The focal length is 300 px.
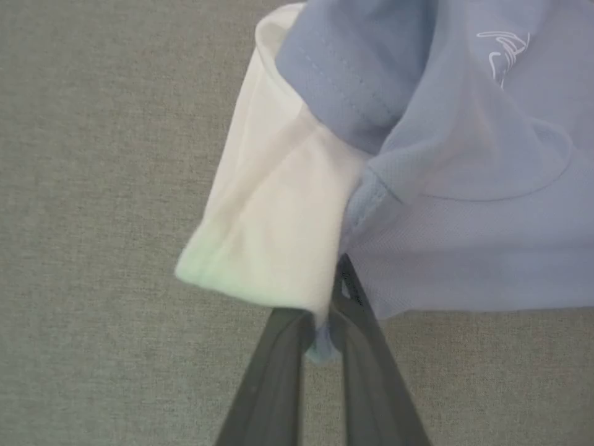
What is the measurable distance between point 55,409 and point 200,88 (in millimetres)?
180

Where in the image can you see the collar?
[266, 204]

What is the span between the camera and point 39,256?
16.2 centimetres

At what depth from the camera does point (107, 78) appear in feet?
0.596

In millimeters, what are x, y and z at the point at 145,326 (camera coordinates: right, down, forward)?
(-74, 51, 160)

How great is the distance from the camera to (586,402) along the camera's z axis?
166 mm

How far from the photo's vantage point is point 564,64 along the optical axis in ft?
0.669

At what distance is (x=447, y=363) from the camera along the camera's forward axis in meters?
0.165

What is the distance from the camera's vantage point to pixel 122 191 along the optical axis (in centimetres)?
16.8

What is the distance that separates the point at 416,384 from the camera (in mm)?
163

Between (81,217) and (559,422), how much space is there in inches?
11.63

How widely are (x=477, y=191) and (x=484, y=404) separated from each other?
0.403 feet

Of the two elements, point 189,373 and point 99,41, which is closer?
point 189,373

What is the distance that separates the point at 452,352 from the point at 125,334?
0.174 m

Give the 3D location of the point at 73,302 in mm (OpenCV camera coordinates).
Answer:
(-109, 39, 160)

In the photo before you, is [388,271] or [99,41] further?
[99,41]

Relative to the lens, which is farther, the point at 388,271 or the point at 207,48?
the point at 207,48

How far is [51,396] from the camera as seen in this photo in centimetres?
15.6
